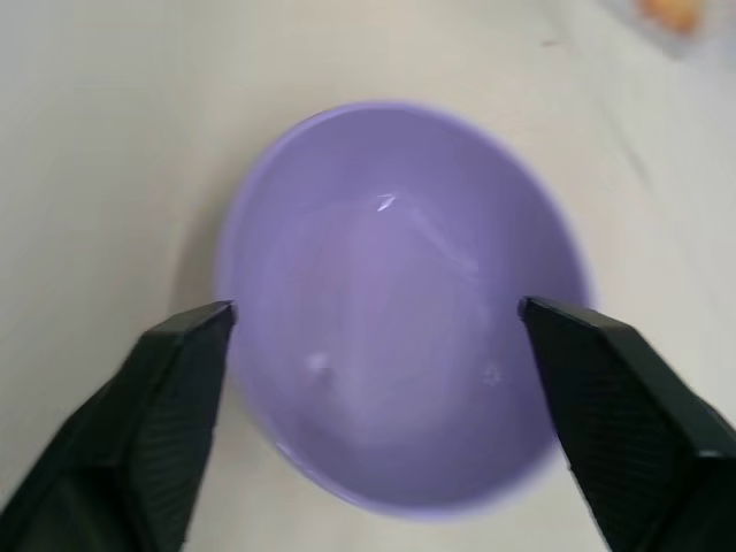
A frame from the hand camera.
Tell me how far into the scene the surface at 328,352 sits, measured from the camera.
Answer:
17.8 cm
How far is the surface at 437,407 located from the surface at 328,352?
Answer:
4.9 cm
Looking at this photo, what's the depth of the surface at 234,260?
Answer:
14.7 cm
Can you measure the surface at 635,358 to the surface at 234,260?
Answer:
11.6 cm
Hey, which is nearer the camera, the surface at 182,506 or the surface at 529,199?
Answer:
the surface at 182,506
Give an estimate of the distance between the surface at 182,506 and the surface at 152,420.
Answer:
1.9 cm
